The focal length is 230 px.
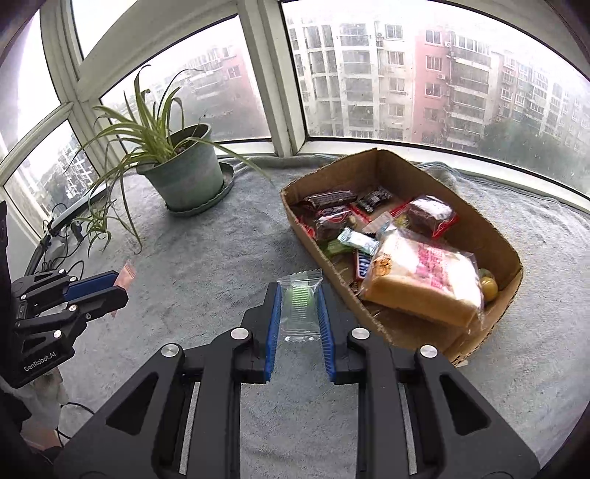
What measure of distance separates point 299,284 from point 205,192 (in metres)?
0.301

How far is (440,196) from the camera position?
0.239 metres

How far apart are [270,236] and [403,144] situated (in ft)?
0.975

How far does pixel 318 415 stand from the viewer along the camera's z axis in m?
0.156

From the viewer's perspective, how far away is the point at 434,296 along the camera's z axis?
0.152 meters

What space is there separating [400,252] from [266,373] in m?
0.160

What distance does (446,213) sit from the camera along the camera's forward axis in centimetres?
21.3

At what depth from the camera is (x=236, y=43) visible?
0.987 ft

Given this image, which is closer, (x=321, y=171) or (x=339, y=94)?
(x=321, y=171)

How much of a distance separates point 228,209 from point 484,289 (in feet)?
1.238

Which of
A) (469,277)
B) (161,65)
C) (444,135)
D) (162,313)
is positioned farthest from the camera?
(161,65)

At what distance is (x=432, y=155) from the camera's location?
1.126 feet

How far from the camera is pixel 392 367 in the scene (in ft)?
0.193

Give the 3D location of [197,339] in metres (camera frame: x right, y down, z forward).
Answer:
(-0.114, 0.124, 0.225)

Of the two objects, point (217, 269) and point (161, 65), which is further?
point (161, 65)

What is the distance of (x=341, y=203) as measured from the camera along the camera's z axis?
28.5 centimetres

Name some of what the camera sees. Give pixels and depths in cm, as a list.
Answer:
- green sweet (299, 304): 12.2 cm
- bread loaf (424, 284): 15.8 cm
- potted plant (184, 177): 32.1 cm
- cardboard box (490, 236): 18.0 cm

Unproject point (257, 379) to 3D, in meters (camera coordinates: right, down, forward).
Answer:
(-0.013, 0.049, 0.064)
